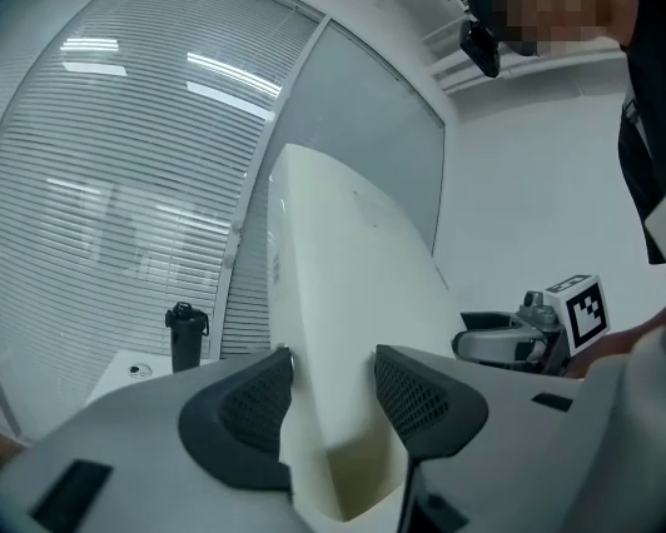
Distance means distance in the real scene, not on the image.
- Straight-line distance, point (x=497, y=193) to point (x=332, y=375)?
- Approx. 1.519 metres
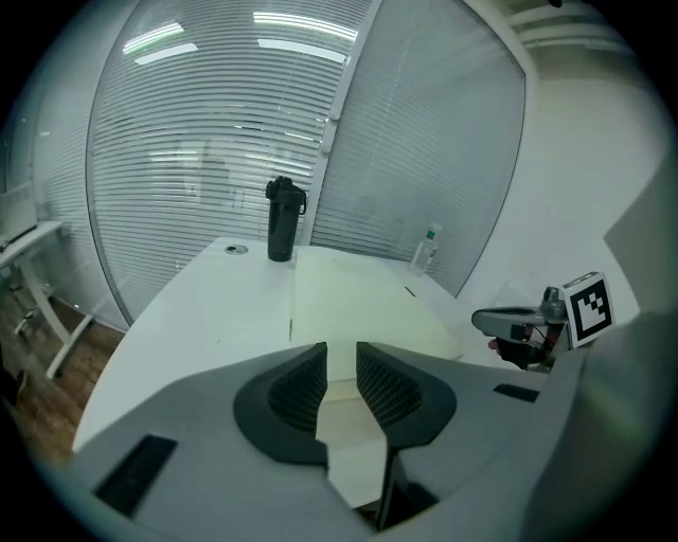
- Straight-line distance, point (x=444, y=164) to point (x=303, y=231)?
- Approx. 0.661 metres
